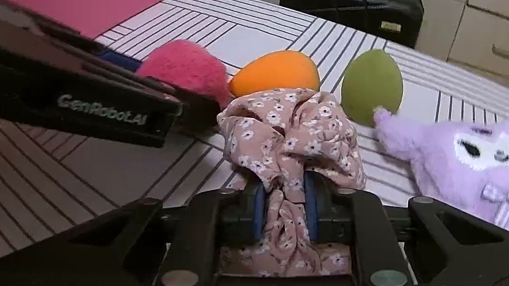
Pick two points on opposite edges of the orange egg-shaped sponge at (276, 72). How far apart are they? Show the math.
True size: about 4.7 cm
Edges: (234, 76), (317, 69)
Apparent size = sqrt((317 - 234)^2 + (76 - 69)^2) = 83 px
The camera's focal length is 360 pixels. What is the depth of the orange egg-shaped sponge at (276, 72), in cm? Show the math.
Distance = focal length * true size / apparent size = 360 * 4.7 / 83 = 20.4 cm
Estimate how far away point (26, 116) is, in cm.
7.6
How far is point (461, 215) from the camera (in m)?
0.084
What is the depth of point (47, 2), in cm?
20.3
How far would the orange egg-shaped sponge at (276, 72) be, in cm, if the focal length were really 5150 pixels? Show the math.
Distance = focal length * true size / apparent size = 5150 * 4.7 / 83 = 291.6 cm
